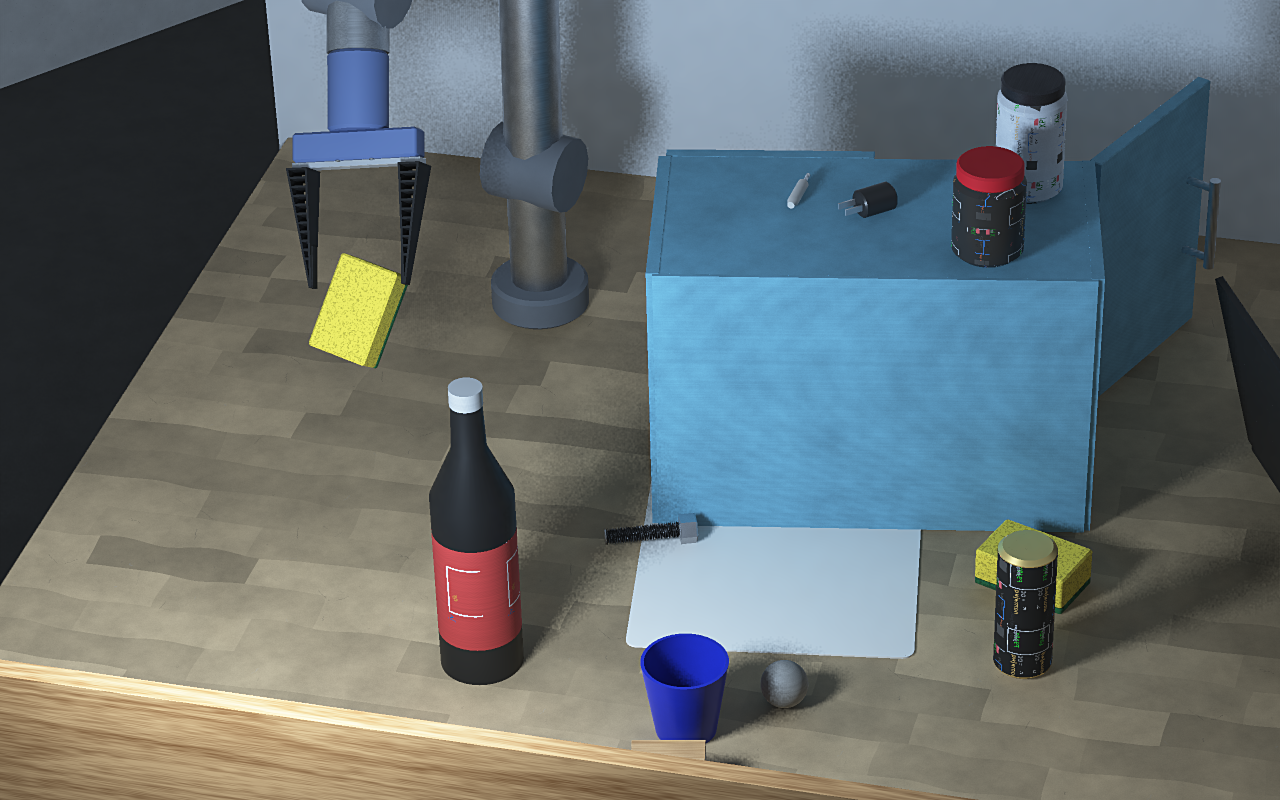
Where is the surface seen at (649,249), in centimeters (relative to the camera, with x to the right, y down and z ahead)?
(0.9, -13.9, 325.6)

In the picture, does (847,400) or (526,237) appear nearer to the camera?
(847,400)

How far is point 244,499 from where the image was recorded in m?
3.435

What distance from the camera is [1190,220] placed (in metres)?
3.565

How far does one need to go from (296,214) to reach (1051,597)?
31.66 inches

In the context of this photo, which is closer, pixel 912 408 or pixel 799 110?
pixel 912 408

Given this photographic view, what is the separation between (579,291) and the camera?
3.667m

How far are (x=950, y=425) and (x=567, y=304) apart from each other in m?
0.529

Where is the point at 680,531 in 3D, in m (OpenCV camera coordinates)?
(0.038, 0.125, 3.347)

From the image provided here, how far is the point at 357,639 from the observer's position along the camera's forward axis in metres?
3.251

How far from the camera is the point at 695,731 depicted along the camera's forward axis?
3099 millimetres

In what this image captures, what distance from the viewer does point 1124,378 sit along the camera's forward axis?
356.9 centimetres

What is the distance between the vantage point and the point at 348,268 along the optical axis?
3.324 metres

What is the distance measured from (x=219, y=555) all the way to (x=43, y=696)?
0.475m

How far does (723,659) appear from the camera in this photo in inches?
122.07

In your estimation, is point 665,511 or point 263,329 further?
point 263,329

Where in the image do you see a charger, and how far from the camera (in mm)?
[871, 200], 3278 mm

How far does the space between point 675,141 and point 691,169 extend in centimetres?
51.4

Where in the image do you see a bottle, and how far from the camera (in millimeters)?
(475,551), 3106 millimeters
